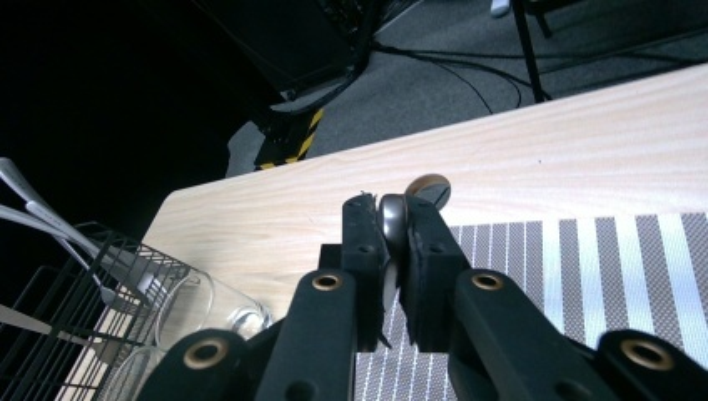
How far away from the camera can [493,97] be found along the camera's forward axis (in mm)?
1223

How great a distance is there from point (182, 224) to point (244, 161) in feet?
3.93

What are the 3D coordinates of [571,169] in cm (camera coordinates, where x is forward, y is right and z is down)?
(28.5, 17.3, -2.4)

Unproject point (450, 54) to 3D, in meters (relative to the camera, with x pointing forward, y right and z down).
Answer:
(1.478, 0.395, -0.595)

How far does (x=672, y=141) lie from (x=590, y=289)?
0.12m

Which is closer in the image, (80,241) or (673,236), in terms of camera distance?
(673,236)

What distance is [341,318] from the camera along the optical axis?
60mm

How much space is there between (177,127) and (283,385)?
1659 millimetres

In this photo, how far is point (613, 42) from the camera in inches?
41.85

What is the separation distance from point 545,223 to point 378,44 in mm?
1730

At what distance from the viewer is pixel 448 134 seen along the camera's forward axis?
1.244 feet

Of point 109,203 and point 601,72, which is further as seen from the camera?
point 109,203

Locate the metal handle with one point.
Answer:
(393,216)

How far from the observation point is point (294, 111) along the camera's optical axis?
1.82 meters

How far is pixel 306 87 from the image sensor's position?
1.90 metres

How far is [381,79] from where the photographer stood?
1.65 m

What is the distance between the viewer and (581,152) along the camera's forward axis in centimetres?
28.8

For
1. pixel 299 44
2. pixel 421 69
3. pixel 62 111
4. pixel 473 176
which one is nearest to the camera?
pixel 473 176
